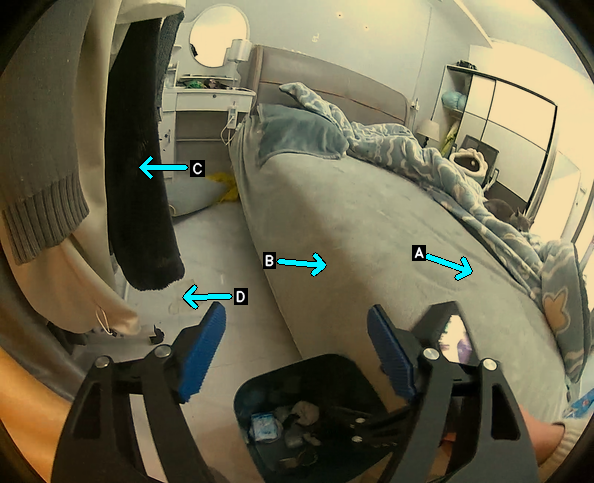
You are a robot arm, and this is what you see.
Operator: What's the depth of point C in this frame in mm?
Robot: 275 millimetres
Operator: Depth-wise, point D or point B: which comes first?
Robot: point B
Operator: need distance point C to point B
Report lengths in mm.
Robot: 384 millimetres
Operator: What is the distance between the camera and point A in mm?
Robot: 391 millimetres
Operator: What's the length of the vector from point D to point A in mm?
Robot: 849 millimetres
